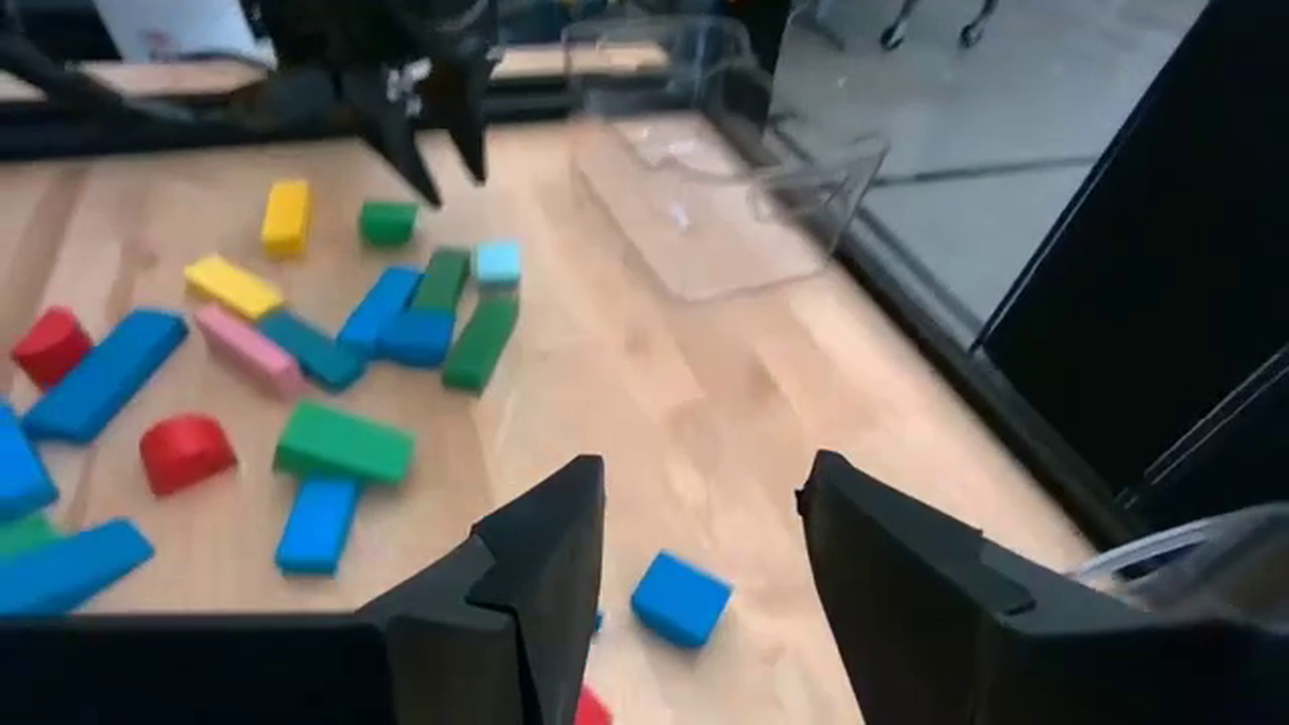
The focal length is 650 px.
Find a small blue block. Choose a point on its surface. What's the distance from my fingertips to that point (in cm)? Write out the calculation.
Where the fingertips would meet: at (711, 479), depth ~ 10.9 cm
Small blue block: at (681, 595), depth ~ 29.4 cm
Forward = object depth - fingertip depth = 29.4 - 10.9 = 18.5 cm
Right of the fingertips ~ 0.5 cm
Down from the fingertips ~ 8.4 cm
Distance = sqrt(forward**2 + right**2 + down**2) = sqrt(18.5**2 + 0.5**2 + 8.4**2) = 20.3 cm
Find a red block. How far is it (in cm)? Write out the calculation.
Location: (186, 450)
Edges: (169, 420), (197, 481)
Size in the image = sqrt((197 - 169)**2 + (481 - 420)**2) = 67 px
Real size ~ 3.3 cm
Depth = focal length * real size / size in the image = 650 * 3.3 / 67 = 32.0 cm
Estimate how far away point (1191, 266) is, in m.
1.189
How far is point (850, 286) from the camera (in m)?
0.505
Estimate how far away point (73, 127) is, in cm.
50.9
